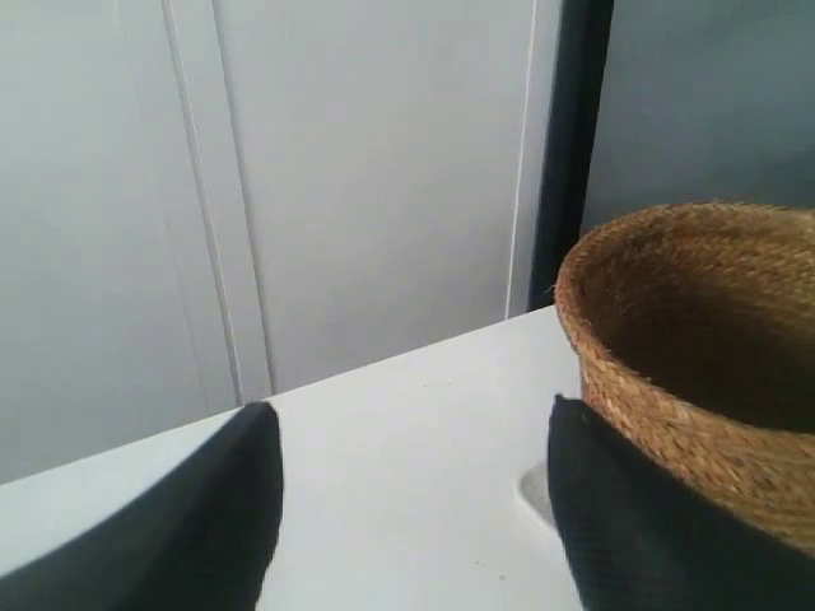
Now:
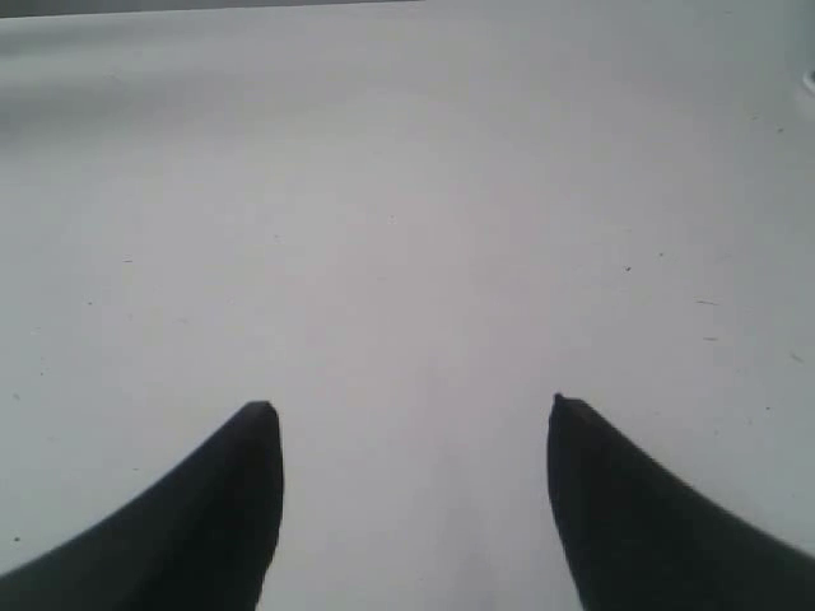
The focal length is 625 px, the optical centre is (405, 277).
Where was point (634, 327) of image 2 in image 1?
out of view
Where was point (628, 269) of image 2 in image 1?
out of view
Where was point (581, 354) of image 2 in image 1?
out of view
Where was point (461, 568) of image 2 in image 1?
out of view
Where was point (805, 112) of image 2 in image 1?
[527, 545]
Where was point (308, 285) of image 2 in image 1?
out of view
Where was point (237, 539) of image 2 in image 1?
on the gripper
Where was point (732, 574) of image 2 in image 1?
on the gripper
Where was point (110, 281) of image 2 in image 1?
out of view
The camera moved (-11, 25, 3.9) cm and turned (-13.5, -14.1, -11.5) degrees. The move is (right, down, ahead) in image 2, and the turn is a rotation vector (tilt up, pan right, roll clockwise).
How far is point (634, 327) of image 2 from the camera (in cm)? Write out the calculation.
Match in image 1: out of view, so can't triangulate
Estimated depth ≈ 31.8 cm
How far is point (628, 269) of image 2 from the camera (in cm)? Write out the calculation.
Match in image 1: out of view, so can't triangulate
Estimated depth ≈ 35.2 cm
